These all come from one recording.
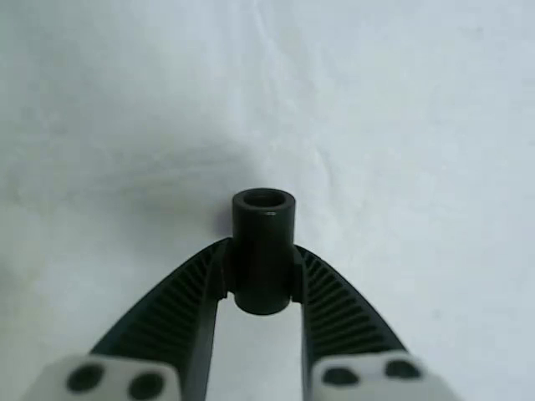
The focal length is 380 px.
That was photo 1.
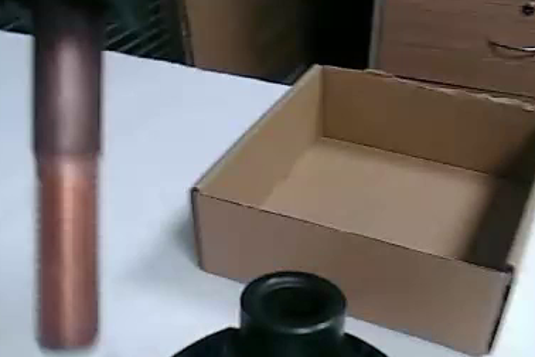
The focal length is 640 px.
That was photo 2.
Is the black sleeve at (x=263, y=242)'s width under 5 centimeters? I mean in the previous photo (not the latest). yes
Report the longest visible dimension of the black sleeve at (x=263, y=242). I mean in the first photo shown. 4.2 centimeters
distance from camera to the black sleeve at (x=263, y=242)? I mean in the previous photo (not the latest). 11.5 centimeters
